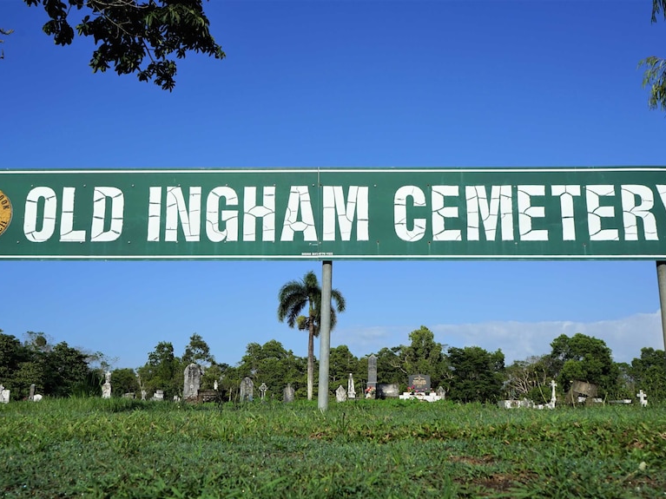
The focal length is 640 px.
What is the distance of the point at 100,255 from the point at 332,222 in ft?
14.3

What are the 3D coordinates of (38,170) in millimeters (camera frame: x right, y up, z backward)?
(-5610, 1506, -12172)

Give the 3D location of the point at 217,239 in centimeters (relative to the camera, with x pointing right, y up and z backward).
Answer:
(-211, 17, -1174)

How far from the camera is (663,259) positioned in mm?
11602

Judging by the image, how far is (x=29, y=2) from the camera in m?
9.17

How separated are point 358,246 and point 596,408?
4.68 metres

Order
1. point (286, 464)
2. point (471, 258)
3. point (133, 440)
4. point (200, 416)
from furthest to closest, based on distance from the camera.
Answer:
point (471, 258) → point (200, 416) → point (133, 440) → point (286, 464)

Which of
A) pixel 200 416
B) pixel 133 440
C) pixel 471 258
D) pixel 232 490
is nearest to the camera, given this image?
pixel 232 490

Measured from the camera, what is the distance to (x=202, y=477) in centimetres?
535

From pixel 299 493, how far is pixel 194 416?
4435 mm

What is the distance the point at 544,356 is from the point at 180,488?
2954 inches

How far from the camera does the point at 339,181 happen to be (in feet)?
38.7

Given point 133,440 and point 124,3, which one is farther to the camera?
point 124,3

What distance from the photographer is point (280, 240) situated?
38.2 feet

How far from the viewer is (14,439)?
23.9ft

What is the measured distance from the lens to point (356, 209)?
11.7 meters

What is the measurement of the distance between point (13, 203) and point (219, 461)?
845 centimetres

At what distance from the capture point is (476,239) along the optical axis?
11.6 metres

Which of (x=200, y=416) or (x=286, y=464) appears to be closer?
(x=286, y=464)

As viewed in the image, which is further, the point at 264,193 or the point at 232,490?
the point at 264,193

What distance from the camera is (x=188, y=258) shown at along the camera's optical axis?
11691 mm

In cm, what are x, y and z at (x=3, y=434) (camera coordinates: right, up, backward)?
(-391, -219, -757)

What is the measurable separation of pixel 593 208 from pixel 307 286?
128 ft
